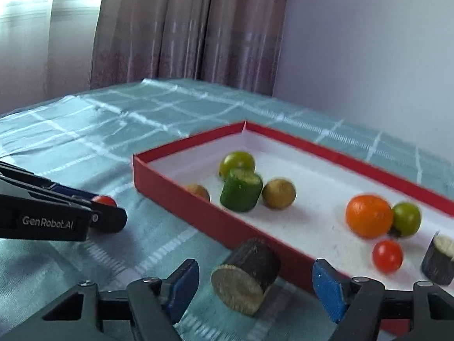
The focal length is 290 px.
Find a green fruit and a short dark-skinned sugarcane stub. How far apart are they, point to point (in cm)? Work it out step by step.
Green fruit: pixel (238, 159), depth ≈ 28.8 cm
Short dark-skinned sugarcane stub: pixel (249, 270), depth ≈ 15.9 cm
Gap across the image ≈ 7.8 cm
Depth gap = 28.8 − 15.9 = 12.9 cm
Straight-line distance = √(gap across the image² + depth gap²) = √(7.8² + 12.9²) = 15.1 cm
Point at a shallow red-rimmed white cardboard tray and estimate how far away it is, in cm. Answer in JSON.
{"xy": [308, 231], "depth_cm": 25.3}
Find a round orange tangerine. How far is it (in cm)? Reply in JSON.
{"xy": [369, 214], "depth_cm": 24.5}
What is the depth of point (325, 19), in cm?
111.1
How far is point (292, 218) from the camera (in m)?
0.267
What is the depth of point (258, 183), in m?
0.255
